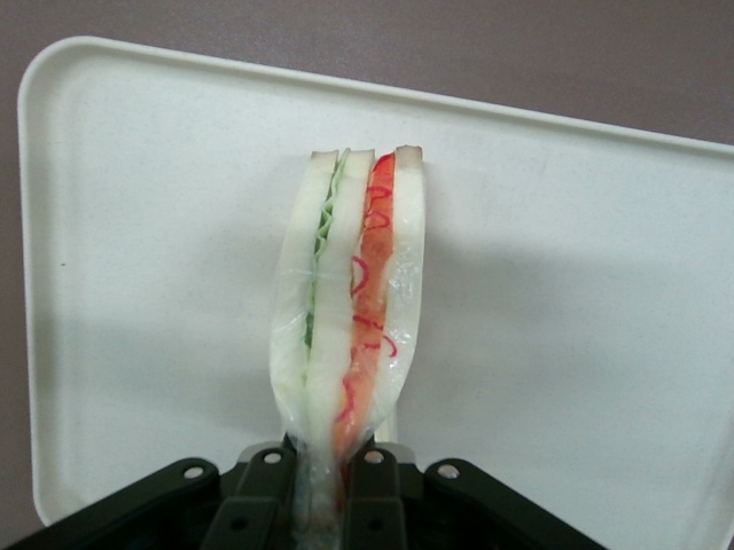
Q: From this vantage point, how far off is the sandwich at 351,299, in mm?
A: 127 mm
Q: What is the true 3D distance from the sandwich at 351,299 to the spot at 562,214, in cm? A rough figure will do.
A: 13 cm
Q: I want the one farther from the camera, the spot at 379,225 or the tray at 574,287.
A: the tray at 574,287
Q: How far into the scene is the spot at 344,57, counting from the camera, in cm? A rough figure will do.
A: 19 cm
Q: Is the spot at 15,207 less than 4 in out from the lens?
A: no
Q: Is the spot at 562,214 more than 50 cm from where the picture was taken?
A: no
